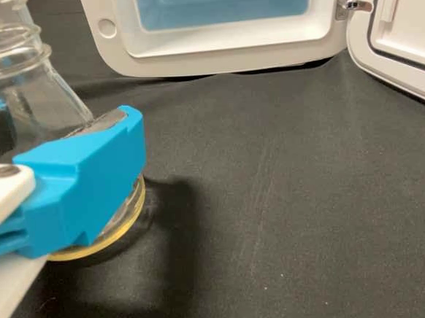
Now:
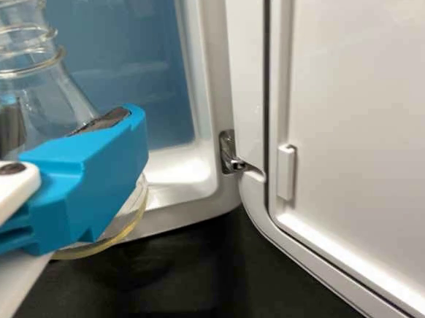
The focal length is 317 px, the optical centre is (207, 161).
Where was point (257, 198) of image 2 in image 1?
[361, 29]
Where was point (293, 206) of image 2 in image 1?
[390, 29]
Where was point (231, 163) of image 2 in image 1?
[347, 3]
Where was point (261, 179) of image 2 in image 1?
[369, 11]
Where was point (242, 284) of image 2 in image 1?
[340, 88]
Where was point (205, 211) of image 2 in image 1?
[314, 52]
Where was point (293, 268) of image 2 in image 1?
[380, 83]
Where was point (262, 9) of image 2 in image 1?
out of view
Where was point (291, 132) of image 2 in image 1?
out of view
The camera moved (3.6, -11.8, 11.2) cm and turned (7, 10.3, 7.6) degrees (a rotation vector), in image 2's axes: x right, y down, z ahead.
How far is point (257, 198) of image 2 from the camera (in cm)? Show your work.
Match in image 1: (361, 29)
Lens distortion: small
Without the rotation = (361, 29) rotated by (-7, -10.3, -7.6) degrees = (277, 65)
Disparity in y = 65 - 198 = -133 px
Pixels from centre = 65 - 161 = -96 px
Depth = (focal length · move down - pixels from centre · move ahead) / disparity = (317 · (-11.8) - (-96) · 11.2) / (-133) = (-3740.6 - (-1075.2)) / (-133) = -2665.4 / (-133) = 20.0 cm
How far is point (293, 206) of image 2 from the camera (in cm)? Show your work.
Match in image 1: (390, 29)
Lens distortion: small
Without the rotation = (390, 29) rotated by (-7, -10.3, -7.6) degrees = (301, 64)
Disparity in y = 64 - 206 = -142 px
Pixels from centre = 64 - 161 = -97 px
Depth = (focal length · move down - pixels from centre · move ahead) / disparity = (317 · (-11.8) - (-97) · 11.2) / (-142) = (-3740.6 - (-1086.4)) / (-142) = -2654.2 / (-142) = 18.7 cm
